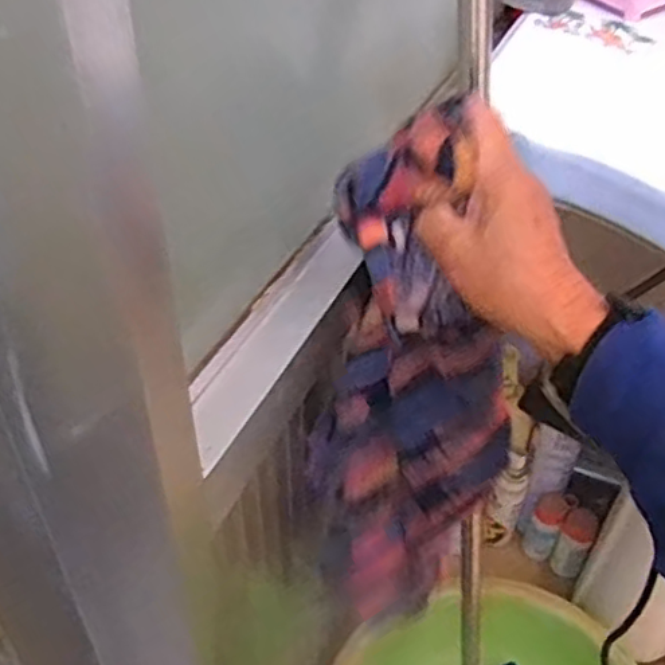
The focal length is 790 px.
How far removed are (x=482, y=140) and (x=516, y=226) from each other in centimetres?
5.6

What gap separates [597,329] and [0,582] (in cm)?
30.7

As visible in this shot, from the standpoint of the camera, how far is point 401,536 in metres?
0.583

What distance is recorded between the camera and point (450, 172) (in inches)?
16.72

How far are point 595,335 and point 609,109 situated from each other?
1.192ft

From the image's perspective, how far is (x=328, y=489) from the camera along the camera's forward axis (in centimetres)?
59.5

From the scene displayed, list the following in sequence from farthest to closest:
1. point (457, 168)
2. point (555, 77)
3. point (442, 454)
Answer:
point (555, 77)
point (442, 454)
point (457, 168)

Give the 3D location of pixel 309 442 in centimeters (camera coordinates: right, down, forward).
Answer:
(-1.5, 8.2, 58.4)

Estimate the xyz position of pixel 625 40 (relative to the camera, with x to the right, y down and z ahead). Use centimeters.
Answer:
(24.7, -24.3, 65.5)

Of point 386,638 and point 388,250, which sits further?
point 386,638

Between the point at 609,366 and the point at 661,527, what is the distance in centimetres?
8.3

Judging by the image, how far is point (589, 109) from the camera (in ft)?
2.200

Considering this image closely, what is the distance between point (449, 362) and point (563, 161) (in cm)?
15.9

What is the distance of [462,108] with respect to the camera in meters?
0.435

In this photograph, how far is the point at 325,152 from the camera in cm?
53.3

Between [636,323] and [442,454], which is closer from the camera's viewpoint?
[636,323]

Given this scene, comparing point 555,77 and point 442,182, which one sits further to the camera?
point 555,77

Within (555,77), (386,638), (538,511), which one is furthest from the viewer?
(538,511)

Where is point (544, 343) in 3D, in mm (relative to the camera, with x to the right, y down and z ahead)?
(107, 6, 386)

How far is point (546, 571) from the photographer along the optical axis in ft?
3.416

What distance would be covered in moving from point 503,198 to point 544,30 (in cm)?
32.5

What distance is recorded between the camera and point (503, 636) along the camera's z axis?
903mm

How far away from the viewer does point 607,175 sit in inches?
19.17
